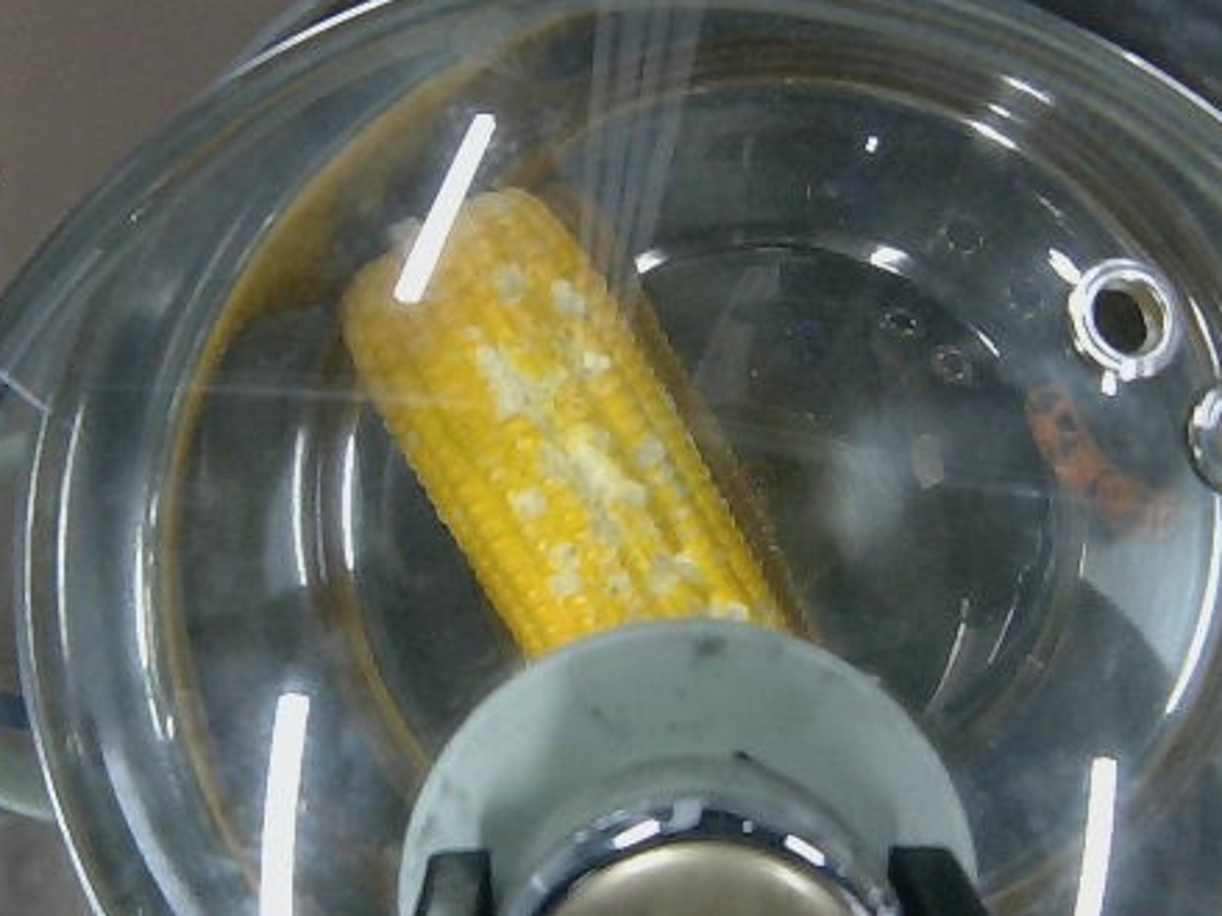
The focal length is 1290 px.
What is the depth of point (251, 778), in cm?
24.5
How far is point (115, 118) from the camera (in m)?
0.339
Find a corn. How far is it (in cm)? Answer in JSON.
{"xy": [521, 399], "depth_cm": 23.7}
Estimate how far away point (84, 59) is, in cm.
33.9
